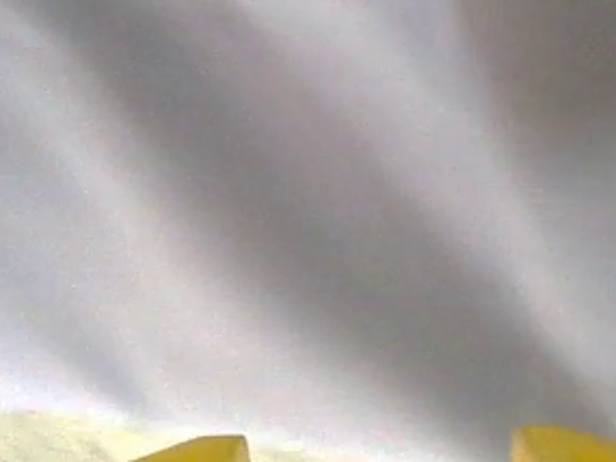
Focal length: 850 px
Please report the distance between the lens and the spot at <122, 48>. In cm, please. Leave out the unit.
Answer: 17.1
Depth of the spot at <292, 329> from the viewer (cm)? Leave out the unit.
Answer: 17.1
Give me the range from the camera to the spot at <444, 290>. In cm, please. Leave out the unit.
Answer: 14.2
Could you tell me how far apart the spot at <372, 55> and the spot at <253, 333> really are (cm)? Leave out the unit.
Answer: 7.2
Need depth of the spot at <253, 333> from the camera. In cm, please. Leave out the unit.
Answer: 18.0
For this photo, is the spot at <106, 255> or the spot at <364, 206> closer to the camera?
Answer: spot at <364, 206>
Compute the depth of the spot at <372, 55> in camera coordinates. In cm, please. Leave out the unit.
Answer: 13.3
